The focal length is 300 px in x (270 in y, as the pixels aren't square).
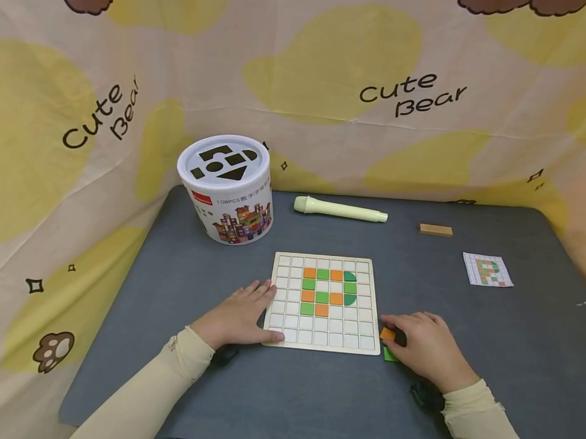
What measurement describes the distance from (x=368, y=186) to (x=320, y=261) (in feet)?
0.785

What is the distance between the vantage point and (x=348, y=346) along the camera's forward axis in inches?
22.43

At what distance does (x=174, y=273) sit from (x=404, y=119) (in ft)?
1.967

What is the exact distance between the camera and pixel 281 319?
0.600 m

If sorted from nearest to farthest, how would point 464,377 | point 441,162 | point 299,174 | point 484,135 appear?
point 464,377
point 484,135
point 441,162
point 299,174

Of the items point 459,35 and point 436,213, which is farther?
point 436,213

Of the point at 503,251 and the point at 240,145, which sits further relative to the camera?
the point at 503,251

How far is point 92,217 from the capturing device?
0.523 metres

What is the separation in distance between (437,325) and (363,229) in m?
0.297

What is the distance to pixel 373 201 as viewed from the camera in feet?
2.598

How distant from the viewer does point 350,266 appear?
2.220ft

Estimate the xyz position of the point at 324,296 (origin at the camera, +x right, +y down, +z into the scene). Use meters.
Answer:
(0.065, 0.181, 0.629)

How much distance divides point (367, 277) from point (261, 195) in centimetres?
30.4

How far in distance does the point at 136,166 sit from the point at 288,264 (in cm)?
39.3

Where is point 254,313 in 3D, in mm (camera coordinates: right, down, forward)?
(-71, 193, 551)

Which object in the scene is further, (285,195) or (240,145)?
(285,195)

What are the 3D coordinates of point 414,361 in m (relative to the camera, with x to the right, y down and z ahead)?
(0.197, 0.256, 0.489)

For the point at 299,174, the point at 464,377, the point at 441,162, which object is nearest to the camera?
the point at 464,377

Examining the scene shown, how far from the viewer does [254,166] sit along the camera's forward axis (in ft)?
1.912

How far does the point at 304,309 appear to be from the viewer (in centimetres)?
61.3

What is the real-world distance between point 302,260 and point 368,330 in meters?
0.212

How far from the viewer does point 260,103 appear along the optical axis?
1.972 ft

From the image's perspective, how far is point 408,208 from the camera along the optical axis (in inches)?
31.31
